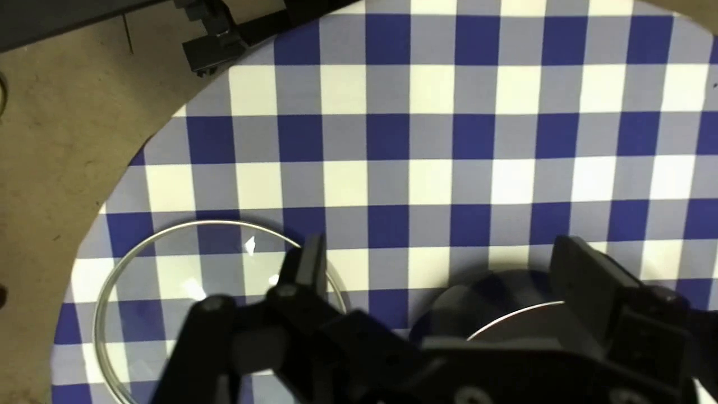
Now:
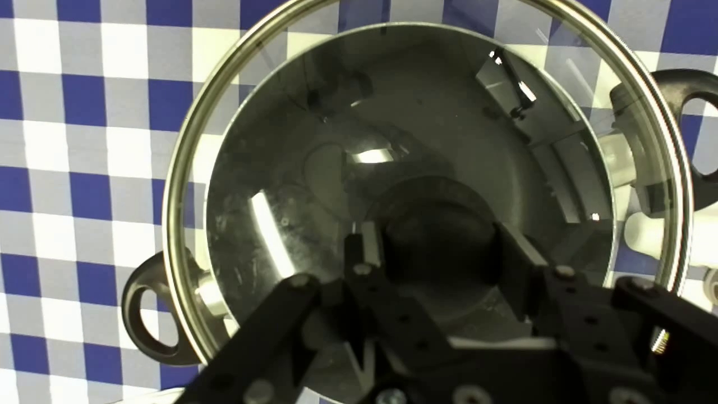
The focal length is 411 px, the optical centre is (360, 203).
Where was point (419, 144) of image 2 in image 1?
out of view
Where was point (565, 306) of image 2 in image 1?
on the gripper
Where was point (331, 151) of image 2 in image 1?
out of view
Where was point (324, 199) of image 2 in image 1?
out of view
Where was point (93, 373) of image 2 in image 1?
out of view
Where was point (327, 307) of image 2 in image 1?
on the gripper
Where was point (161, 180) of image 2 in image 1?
hidden
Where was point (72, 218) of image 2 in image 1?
out of view
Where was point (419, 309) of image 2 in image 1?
on the gripper
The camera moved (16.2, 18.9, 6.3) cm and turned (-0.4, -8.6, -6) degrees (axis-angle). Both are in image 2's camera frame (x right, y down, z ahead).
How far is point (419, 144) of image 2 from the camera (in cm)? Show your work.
Match in image 1: out of view, so can't triangulate
Depth by eye ≈ 19.8 cm
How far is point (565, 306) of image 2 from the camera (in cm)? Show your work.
Match in image 1: it moves with the camera, so can't triangulate
Depth by eye ≈ 10.2 cm
